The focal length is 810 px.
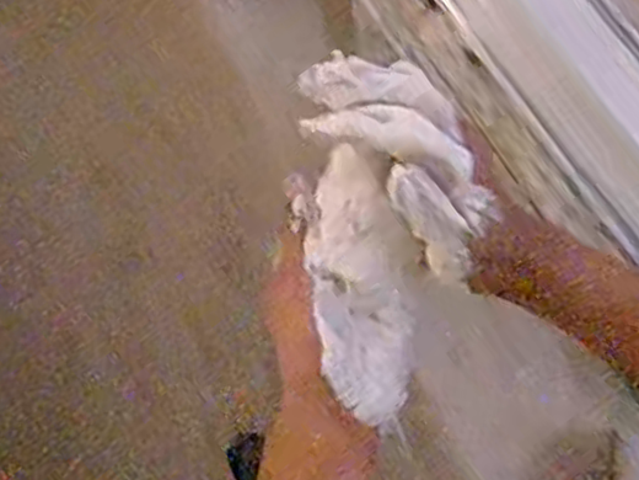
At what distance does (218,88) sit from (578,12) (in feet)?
4.600

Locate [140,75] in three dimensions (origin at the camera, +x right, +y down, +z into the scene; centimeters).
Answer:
(-45.3, -41.6, 208.1)

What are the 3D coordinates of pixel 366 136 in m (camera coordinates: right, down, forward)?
(0.023, -0.051, 0.400)

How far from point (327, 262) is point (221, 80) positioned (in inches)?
67.65

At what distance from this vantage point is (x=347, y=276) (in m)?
0.419

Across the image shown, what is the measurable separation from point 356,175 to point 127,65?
1771 mm

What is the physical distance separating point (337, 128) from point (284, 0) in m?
1.537

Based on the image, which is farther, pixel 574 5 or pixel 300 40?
pixel 300 40

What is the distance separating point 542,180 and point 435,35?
0.641 feet

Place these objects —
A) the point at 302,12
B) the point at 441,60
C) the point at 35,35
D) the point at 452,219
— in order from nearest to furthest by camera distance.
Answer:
the point at 452,219 → the point at 441,60 → the point at 302,12 → the point at 35,35

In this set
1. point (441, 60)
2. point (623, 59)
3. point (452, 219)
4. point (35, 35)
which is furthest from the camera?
point (35, 35)

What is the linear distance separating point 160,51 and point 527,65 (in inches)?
56.49

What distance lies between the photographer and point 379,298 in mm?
434

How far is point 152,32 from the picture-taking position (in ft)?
6.621

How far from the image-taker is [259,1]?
1879mm

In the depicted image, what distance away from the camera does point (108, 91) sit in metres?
2.098

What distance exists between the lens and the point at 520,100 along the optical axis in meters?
0.774

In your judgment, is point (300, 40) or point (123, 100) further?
point (123, 100)

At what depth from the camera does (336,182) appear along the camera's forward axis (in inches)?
16.67

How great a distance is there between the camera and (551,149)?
0.767 metres

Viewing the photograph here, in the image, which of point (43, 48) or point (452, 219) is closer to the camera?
point (452, 219)

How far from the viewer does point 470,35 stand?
2.622ft

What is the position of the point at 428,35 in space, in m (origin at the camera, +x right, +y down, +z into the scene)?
(0.116, -0.217, 0.862)
